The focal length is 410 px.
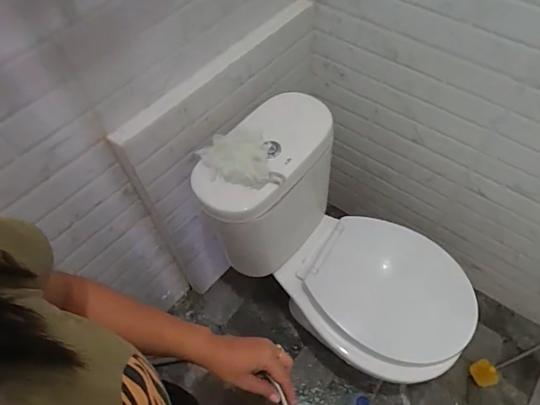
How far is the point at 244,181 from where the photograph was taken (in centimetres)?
84.6

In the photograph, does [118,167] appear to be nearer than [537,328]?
Yes

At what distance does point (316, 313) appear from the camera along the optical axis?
1095 millimetres

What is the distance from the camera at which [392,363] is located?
3.334 feet

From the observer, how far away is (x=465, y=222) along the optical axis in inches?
51.00

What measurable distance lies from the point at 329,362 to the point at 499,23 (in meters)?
1.094

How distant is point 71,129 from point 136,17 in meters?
0.225

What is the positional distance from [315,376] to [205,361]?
94.6cm

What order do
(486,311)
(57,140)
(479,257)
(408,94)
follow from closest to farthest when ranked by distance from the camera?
(57,140) < (408,94) < (479,257) < (486,311)

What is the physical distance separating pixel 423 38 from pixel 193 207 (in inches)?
28.68

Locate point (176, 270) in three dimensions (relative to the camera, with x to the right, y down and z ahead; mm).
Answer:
(-319, 230, 1393)

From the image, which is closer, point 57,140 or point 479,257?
point 57,140

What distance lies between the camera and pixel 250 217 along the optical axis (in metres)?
0.842

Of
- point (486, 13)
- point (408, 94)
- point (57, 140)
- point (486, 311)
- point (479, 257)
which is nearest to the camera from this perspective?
point (57, 140)

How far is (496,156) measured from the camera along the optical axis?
1029mm

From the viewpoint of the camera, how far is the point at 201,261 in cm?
138.0

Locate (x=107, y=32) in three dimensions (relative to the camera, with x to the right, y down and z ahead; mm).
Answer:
(-276, -290, 697)

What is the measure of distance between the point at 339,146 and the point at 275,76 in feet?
1.221

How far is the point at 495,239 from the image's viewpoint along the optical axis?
1238 millimetres

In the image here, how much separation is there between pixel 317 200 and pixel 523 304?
2.744 feet

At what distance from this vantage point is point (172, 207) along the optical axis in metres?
1.081

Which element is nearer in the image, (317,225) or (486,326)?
(317,225)

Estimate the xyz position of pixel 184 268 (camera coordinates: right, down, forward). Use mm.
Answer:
(-288, 222, 1384)
